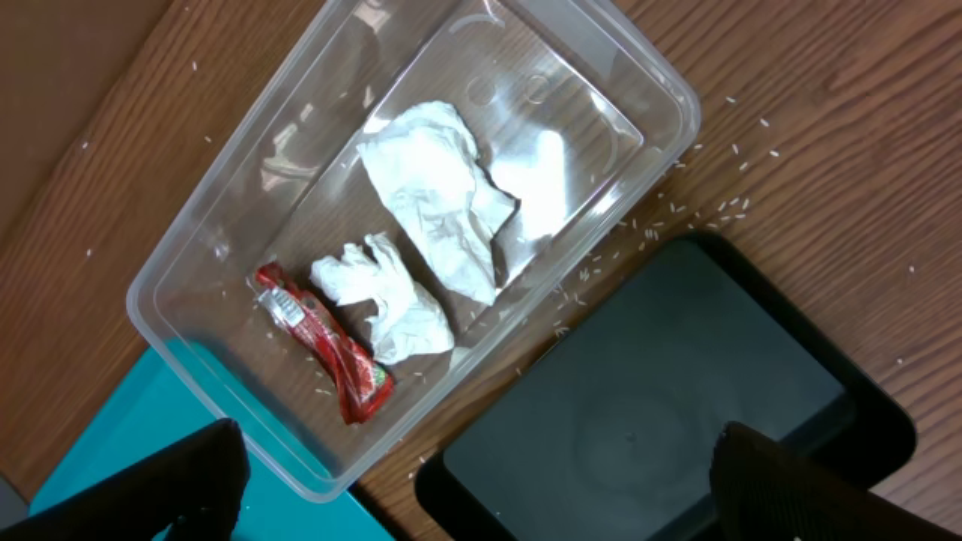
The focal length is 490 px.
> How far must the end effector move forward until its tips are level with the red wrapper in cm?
About 24.5 cm, forward only.
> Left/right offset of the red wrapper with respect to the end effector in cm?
13.2 cm to the left or so.
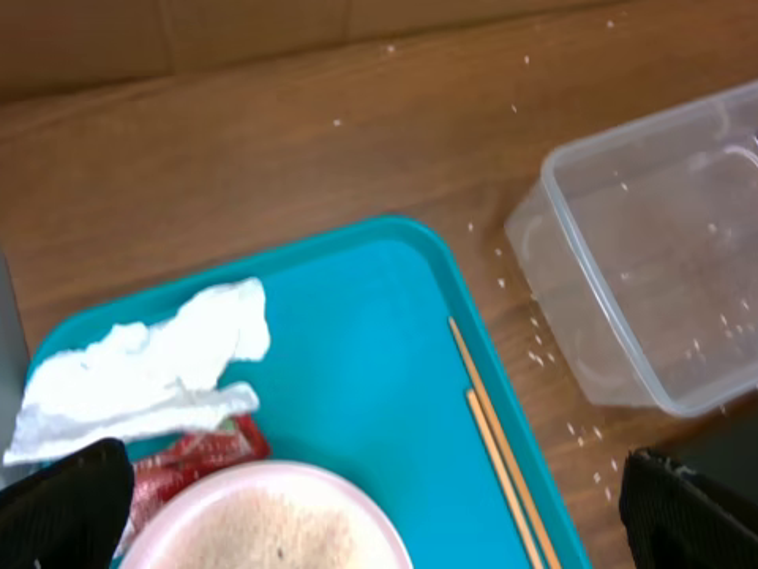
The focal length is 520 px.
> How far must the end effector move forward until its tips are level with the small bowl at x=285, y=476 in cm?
About 16.9 cm, forward only.
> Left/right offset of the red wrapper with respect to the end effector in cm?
11.1 cm to the left or so.
